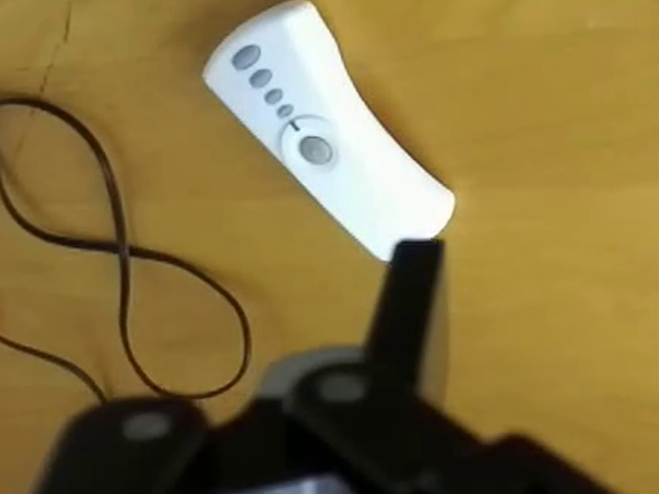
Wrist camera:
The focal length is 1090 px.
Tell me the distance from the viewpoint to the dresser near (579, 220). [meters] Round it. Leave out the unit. 0.51
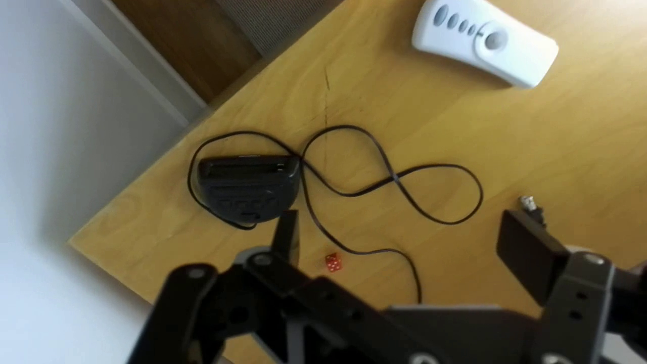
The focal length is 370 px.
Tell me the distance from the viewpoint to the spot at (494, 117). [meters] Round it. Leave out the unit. 0.38
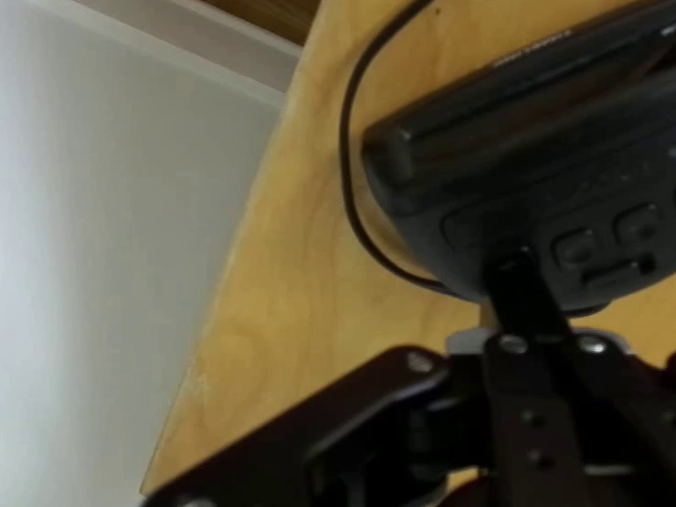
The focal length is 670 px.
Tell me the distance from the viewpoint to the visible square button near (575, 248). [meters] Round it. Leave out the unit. 0.17
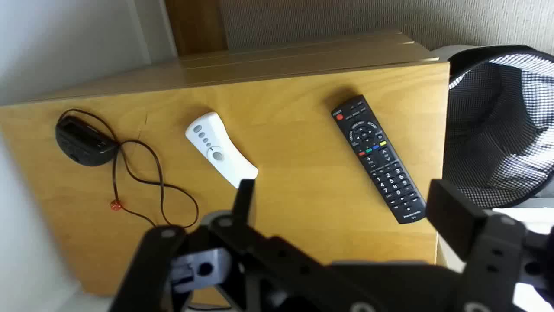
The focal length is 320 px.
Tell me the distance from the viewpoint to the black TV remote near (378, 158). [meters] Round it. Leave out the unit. 0.46
